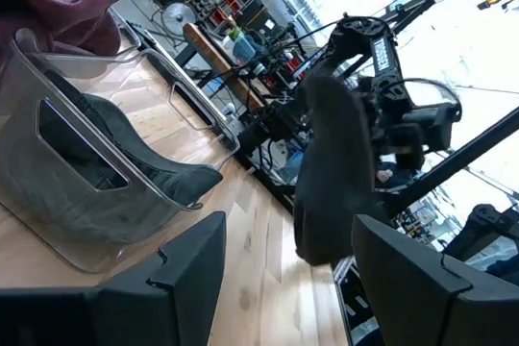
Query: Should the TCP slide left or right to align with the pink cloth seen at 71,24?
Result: Relative to the gripper, the pink cloth seen at 71,24 is on the left.
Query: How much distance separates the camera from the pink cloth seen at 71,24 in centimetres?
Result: From the viewpoint of this photo, the pink cloth seen at 71,24 is 24.8 centimetres away.
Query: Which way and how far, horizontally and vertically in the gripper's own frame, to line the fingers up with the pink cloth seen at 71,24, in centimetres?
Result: To center the pink cloth seen at 71,24 on the tool axis, the gripper moves 17.1 centimetres to the left and 8.6 centimetres up.
